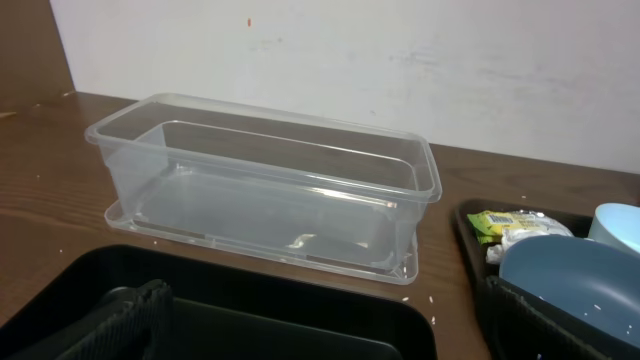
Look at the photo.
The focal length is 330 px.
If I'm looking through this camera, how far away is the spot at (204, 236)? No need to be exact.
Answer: 33 cm.
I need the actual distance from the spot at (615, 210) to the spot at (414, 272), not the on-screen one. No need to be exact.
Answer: 27 cm.
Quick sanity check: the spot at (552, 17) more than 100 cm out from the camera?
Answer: No.
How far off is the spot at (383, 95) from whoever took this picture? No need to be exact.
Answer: 57 cm.
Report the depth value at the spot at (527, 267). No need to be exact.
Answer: 30 cm.
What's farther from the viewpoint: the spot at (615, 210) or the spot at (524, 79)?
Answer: The spot at (524, 79).
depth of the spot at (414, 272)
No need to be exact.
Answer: 32 cm.
